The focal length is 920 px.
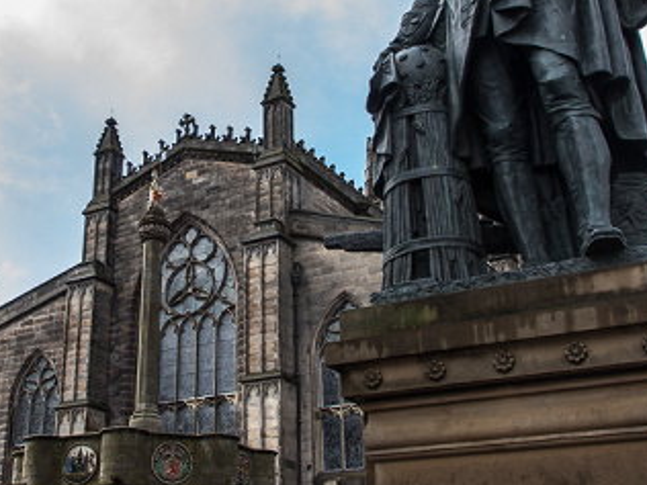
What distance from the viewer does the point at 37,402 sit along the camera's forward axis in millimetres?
26638

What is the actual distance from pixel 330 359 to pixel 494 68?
1272mm

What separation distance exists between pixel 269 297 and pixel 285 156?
3.96m

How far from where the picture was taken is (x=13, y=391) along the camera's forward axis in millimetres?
26770

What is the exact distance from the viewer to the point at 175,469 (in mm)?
15518

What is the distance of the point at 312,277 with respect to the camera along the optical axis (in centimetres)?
2340

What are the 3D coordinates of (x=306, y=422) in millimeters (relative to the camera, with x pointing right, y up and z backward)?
(-442, -4205, -22174)

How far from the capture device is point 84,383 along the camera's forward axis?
80.9ft

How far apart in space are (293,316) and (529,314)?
20.5 metres

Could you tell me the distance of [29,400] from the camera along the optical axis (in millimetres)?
26738

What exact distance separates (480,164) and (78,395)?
22.7 m

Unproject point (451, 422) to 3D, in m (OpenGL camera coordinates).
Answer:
(0.38, -0.54, -2.87)

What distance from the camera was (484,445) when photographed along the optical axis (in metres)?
2.79

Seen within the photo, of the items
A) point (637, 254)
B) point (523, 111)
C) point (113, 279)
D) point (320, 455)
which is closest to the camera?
point (637, 254)

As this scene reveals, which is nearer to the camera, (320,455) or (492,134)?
(492,134)

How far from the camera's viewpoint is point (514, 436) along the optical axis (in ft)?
9.08

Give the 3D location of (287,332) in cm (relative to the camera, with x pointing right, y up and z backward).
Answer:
(-90, -217, -2277)

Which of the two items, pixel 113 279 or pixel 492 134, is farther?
pixel 113 279

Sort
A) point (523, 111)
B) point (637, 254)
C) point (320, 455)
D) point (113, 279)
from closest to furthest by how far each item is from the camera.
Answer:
point (637, 254), point (523, 111), point (320, 455), point (113, 279)

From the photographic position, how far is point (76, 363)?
82.4ft

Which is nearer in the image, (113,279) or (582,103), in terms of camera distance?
(582,103)

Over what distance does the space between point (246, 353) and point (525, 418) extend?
20.6 metres

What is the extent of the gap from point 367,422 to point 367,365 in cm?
18
